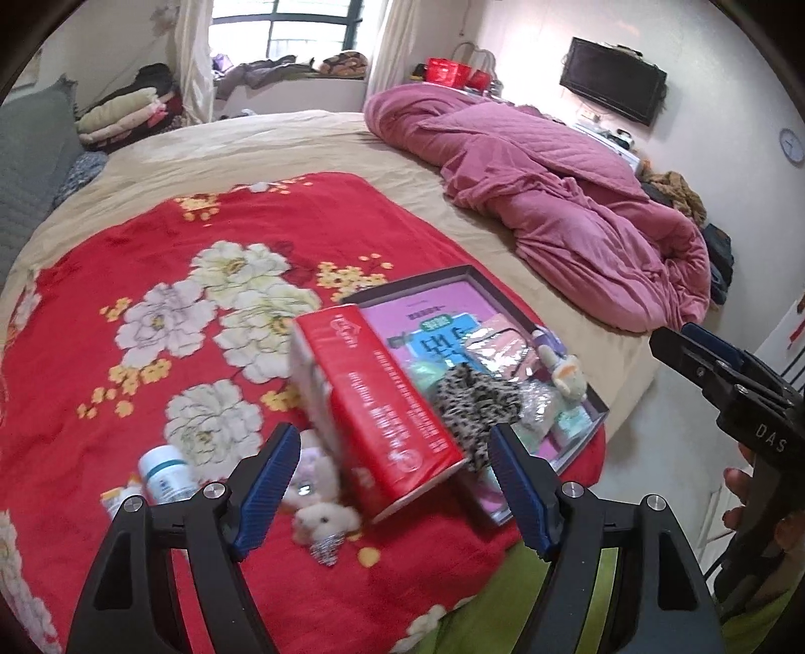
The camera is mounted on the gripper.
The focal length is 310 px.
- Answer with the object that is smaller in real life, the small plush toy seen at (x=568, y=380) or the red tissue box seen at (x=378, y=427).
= small plush toy
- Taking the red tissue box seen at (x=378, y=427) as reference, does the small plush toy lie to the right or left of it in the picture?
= right
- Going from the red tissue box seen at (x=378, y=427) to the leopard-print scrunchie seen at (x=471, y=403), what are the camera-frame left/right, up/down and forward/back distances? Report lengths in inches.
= right 3.1, up 0.3, forward 1.8
